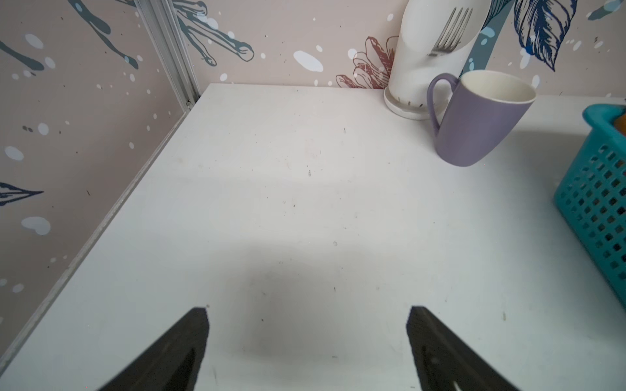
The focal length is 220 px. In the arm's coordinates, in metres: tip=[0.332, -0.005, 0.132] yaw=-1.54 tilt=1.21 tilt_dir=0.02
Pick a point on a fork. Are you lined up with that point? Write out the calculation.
Fork: at (446, 44)
Spot straight below the gripper: (308, 358)
Error right in the picture: about 0.174 m
Error up in the picture: about 0.288 m
Picture right, in the arm's axes = (cos(yaw), sin(yaw)) = (cos(-1.54), sin(-1.54)) = (0.031, -1.000)
Picture up, in the arm's axes = (-sin(yaw), cos(yaw)) = (1.000, 0.031)
Move = error right * picture right + error up * picture up = 0.174 * (0.031, -1.000) + 0.288 * (1.000, 0.031) = (0.293, -0.165) m
Goal = tip + move = (0.332, -0.005) + (0.293, -0.165) = (0.625, -0.170) m
Distance to move = sqrt(0.293^2 + (-0.165)^2) = 0.336 m
Lined up (within 0.02 m)? 0.336 >= 0.02, so no
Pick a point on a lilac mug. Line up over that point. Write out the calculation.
Lilac mug: at (483, 126)
Spot straight below the gripper: (308, 358)
Error right in the picture: about 0.216 m
Error up in the picture: about 0.209 m
Picture right, in the arm's axes = (cos(yaw), sin(yaw)) = (cos(-1.54), sin(-1.54)) = (0.031, -1.000)
Picture up, in the arm's axes = (-sin(yaw), cos(yaw)) = (1.000, 0.031)
Move = error right * picture right + error up * picture up = 0.216 * (0.031, -1.000) + 0.209 * (1.000, 0.031) = (0.216, -0.210) m
Goal = tip + move = (0.332, -0.005) + (0.216, -0.210) = (0.548, -0.215) m
Distance to move = sqrt(0.216^2 + (-0.210)^2) = 0.301 m
Already lined up (within 0.02 m)? 0.301 >= 0.02, so no
